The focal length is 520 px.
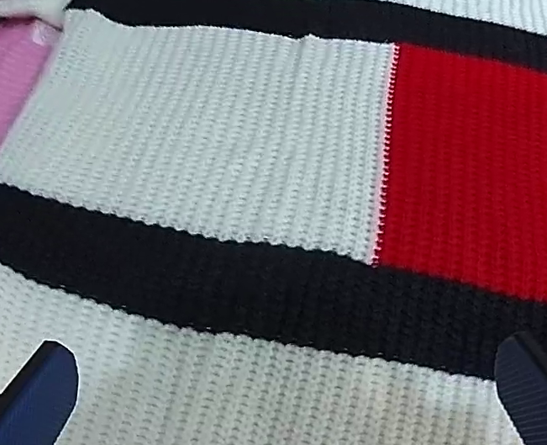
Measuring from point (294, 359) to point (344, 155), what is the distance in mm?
111

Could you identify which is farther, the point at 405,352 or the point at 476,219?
the point at 476,219

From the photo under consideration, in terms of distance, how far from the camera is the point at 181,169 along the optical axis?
265 mm

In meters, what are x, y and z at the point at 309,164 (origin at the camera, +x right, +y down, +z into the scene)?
(0.019, -0.030, 0.266)

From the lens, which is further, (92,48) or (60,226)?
(92,48)

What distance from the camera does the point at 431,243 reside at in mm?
243

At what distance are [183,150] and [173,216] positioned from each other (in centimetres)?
4.0

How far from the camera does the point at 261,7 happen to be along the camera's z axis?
328 millimetres

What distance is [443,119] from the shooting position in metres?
0.281

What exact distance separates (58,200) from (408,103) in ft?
0.662

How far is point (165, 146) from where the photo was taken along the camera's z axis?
273 millimetres

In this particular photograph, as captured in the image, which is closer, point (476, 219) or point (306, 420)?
point (306, 420)

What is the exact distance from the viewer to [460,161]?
26.7 centimetres

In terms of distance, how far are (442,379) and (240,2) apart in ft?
0.879

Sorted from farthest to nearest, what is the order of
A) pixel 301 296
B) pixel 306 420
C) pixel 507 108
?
pixel 507 108 → pixel 301 296 → pixel 306 420

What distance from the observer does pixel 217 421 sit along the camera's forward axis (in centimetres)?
20.5

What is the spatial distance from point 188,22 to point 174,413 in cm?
24.2

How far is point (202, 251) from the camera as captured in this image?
0.793 ft

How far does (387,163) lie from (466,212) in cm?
4.9

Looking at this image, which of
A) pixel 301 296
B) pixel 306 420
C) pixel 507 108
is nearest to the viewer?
pixel 306 420

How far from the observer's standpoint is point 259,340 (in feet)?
0.729

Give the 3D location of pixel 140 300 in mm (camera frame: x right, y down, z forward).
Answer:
(-61, 36, 230)

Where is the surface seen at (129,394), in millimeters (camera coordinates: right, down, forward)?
(-62, 75, 211)
